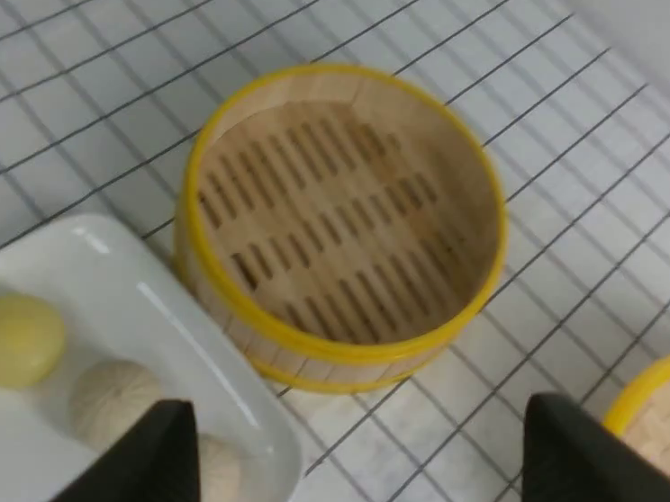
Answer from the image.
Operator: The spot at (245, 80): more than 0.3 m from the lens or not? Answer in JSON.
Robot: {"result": true}
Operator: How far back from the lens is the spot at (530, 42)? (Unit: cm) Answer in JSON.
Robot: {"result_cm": 74.8}
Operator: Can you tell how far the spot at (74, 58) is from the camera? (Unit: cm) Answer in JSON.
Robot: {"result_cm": 62.4}
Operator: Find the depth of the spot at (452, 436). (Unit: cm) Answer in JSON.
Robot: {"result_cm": 54.7}
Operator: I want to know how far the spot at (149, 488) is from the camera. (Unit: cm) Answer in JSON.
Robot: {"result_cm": 9.1}
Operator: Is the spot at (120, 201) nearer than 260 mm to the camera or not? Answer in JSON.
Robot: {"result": false}
